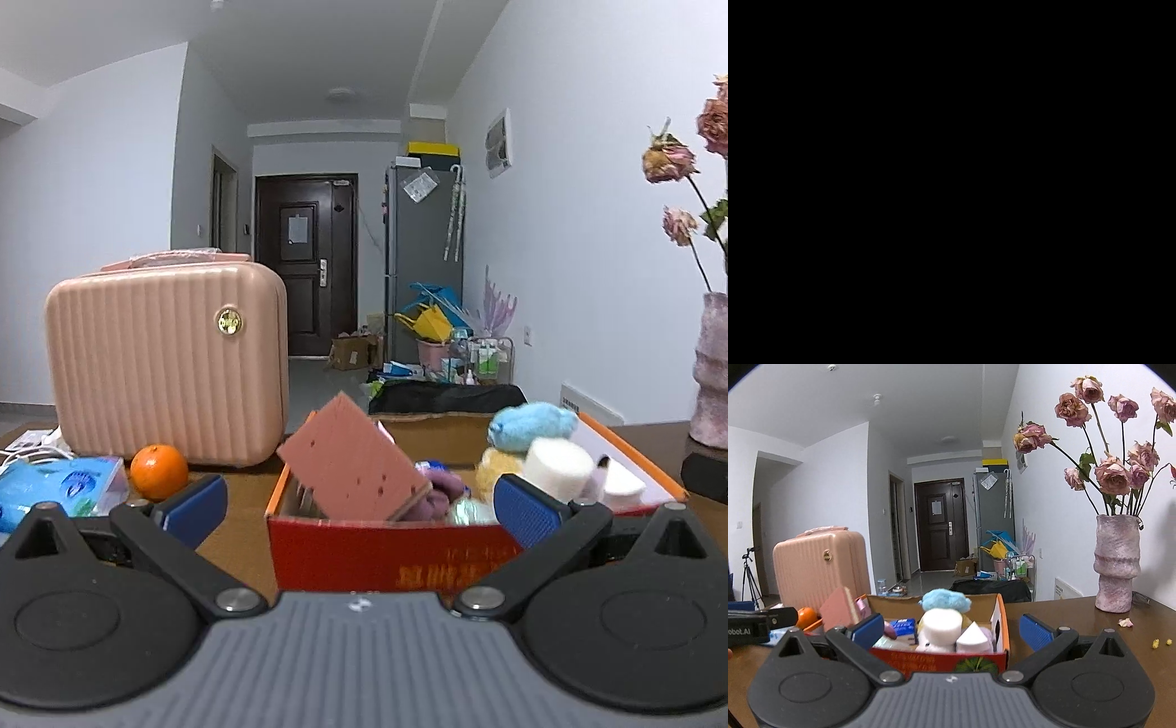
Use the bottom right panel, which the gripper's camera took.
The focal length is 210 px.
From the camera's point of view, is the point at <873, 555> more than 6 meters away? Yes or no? no
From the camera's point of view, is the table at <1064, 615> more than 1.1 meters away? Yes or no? no
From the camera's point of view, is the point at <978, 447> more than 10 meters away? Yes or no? no
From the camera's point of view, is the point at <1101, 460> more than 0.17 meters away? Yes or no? yes
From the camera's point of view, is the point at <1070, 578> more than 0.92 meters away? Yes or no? yes
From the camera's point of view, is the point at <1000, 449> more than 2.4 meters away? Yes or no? yes
